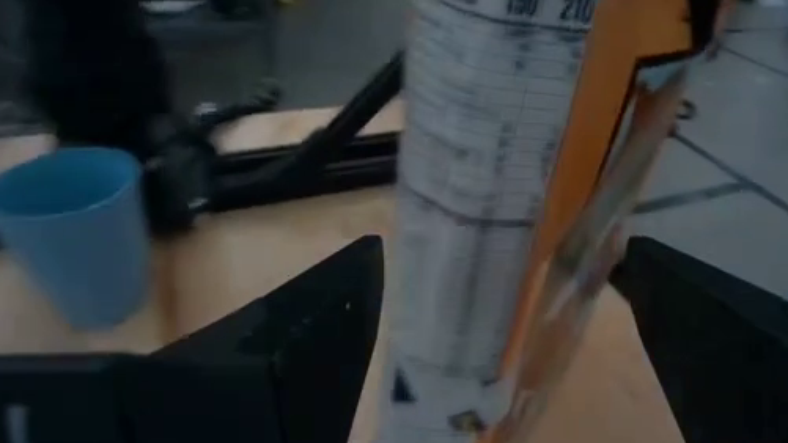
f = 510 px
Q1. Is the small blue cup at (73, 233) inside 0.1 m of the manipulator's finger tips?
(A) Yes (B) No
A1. B

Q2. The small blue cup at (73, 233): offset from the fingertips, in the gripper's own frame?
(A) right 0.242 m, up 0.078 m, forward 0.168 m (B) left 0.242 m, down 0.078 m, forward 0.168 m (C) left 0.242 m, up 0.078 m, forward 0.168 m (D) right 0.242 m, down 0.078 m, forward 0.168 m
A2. B

